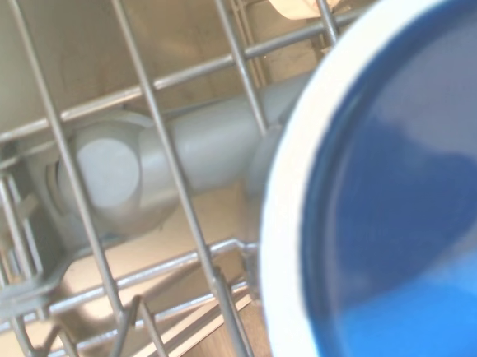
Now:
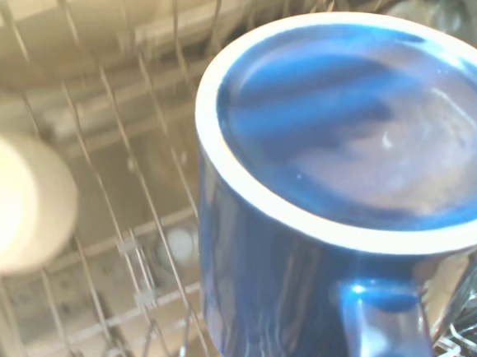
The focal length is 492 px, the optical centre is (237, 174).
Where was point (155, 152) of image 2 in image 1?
out of view
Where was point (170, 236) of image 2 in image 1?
[86, 151]
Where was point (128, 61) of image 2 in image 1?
out of view
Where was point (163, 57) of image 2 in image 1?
out of view
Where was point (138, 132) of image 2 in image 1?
out of view
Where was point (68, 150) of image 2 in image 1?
out of view
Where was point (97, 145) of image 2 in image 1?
out of view
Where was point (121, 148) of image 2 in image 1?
out of view
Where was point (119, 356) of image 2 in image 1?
out of view
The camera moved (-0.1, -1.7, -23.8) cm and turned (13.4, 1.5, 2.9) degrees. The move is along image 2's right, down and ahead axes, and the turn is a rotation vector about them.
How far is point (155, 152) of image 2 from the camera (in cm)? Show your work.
Match in image 1: out of view, so can't triangulate
Depth by eye: about 41.6 cm
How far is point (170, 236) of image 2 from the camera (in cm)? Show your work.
Match in image 1: (86, 151)
Lens distortion: small
Without the rotation = (86, 151) rotated by (-13.4, -1.5, -2.9) degrees = (71, 276)
Disparity in x = 71 - 170 = -99 px
Pixels from centre = 71 - 237 = -166 px
Depth = (focal length * move right - pixels from centre * move ahead) / disparity = (492 * (-0.1) - (-166) * (-23.8)) / (-99) = (-49.2 - 3950.8) / (-99) = -4000 / (-99) = 40.4 cm
